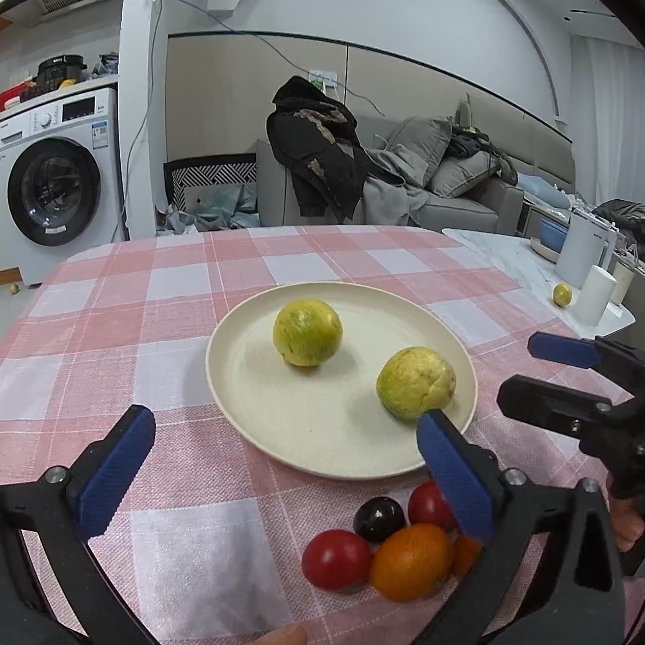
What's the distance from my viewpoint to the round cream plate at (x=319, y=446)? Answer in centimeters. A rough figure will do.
~18 centimeters

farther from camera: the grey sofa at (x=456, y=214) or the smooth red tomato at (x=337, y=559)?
the grey sofa

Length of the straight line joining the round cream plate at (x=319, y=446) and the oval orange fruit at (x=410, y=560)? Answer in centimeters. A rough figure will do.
~9 centimeters

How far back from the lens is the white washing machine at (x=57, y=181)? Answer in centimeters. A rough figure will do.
~110 centimeters

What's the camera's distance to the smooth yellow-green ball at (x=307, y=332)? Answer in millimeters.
~208 millimeters

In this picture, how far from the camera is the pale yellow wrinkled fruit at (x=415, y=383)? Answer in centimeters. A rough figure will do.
~18 centimeters

